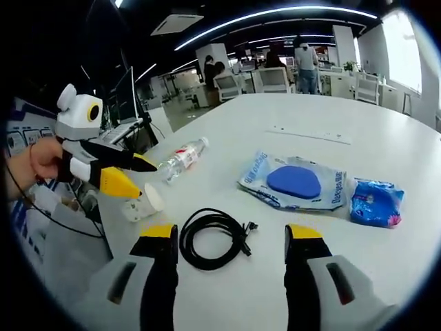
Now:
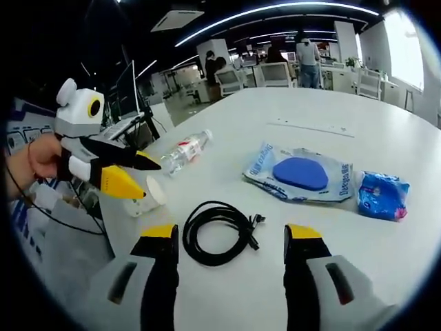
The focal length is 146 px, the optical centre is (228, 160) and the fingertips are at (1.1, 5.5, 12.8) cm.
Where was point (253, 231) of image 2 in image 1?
[246, 238]
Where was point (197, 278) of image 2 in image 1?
[193, 282]
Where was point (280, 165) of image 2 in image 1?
[274, 174]
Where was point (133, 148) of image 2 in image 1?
[131, 151]
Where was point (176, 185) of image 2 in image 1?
[174, 192]
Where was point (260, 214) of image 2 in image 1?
[253, 222]
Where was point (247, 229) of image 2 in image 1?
[240, 236]
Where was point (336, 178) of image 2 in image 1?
[329, 187]
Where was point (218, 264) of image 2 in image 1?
[213, 268]
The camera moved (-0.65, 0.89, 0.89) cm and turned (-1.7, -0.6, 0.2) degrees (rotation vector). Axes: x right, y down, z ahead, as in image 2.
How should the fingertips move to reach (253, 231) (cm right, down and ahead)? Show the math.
Same point in image 1: (246, 238)
Lens distortion: too large to triangulate
Estimated depth ≈ 20.0 cm
Right of the camera ≈ 3.8 cm
Down from the camera ≈ 10.8 cm
From the fingertips = (right, down, depth) − fingertips = (3.8, 10.8, 20.0) − (1.1, 5.5, 12.8) = (2.7, 5.3, 7.2) cm
Would closing now pinch that exact spot? no
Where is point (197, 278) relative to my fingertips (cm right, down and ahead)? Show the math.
Same point in image 1: (193, 282)
Lens distortion: too large to triangulate
Estimated depth ≈ 15.2 cm
Right of the camera ≈ -4.4 cm
Down from the camera ≈ 16.9 cm
From the fingertips = (right, down, depth) − fingertips = (-4.4, 16.9, 15.2) − (1.1, 5.5, 12.8) = (-5.5, 11.4, 2.4) cm
Would closing now pinch that exact spot? no
